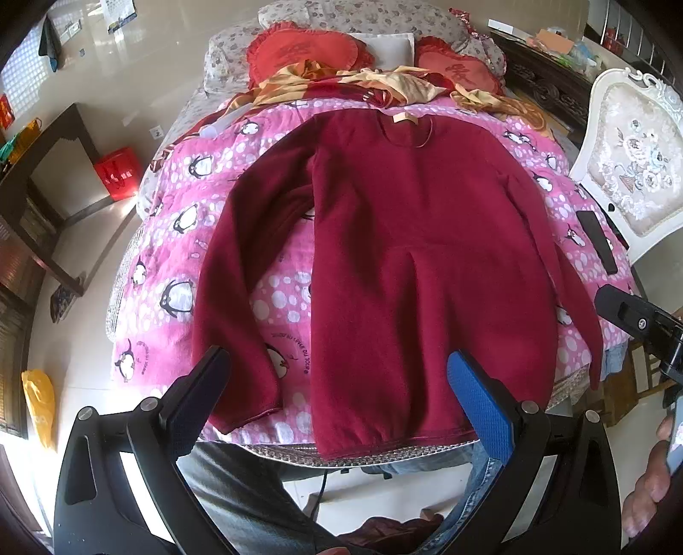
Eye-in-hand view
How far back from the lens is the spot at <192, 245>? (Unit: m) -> roughly 0.309 m
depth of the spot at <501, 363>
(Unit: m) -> roughly 0.232 m
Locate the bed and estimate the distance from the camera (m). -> <179, 222>, 0.339 m
